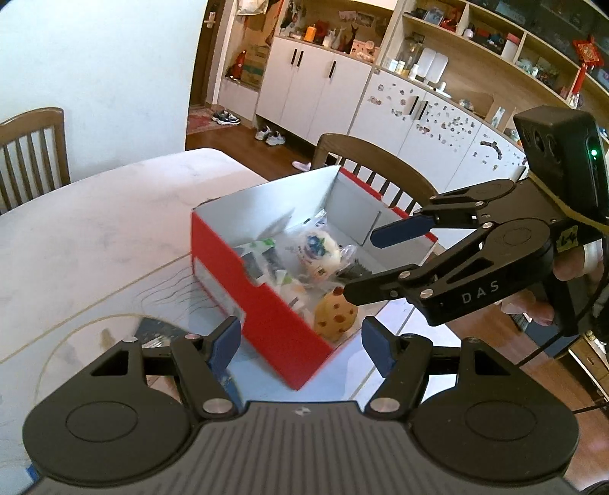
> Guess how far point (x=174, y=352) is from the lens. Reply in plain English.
Roughly 8.5 cm.
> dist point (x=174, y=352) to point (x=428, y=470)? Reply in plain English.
Close to 8.2 cm.
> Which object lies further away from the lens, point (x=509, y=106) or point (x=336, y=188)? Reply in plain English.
Point (x=509, y=106), by depth.
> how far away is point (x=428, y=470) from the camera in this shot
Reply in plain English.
Approximately 3.6 cm.
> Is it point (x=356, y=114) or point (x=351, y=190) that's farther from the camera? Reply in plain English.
Point (x=356, y=114) lies farther out.
